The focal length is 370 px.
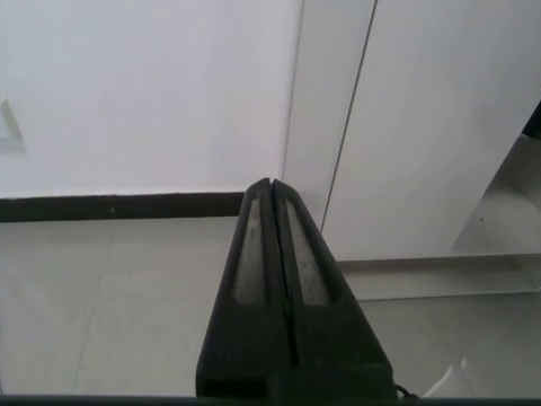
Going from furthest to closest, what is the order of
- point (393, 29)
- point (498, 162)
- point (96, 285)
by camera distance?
point (96, 285)
point (498, 162)
point (393, 29)

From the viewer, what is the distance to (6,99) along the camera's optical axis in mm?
534

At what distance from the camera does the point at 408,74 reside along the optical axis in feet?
1.21

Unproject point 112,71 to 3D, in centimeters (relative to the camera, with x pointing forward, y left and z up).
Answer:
(53.9, 24.2, 20.1)

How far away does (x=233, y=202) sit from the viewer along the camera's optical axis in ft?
2.37

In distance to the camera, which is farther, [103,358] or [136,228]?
[136,228]

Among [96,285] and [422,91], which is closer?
[422,91]

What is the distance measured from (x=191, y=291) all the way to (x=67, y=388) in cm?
23.2

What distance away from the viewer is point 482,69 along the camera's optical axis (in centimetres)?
38.1

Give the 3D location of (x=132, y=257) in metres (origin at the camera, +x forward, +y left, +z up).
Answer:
(0.657, 0.257, -0.101)

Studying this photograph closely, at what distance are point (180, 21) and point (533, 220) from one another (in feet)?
2.19

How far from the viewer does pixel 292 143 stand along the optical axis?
0.62 metres

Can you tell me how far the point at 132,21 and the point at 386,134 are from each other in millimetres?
382

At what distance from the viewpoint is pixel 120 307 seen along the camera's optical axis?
591mm

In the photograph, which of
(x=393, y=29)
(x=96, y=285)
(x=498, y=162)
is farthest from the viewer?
(x=96, y=285)

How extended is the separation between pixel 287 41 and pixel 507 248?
1.589 ft

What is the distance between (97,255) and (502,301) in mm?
753

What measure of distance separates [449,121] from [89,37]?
489 millimetres

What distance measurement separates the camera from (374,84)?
14.53 inches

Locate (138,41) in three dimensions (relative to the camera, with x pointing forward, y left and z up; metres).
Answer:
(0.519, 0.194, 0.237)

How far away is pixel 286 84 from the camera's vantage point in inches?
23.31

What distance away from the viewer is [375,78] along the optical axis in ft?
1.20

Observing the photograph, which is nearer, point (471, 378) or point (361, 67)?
point (361, 67)
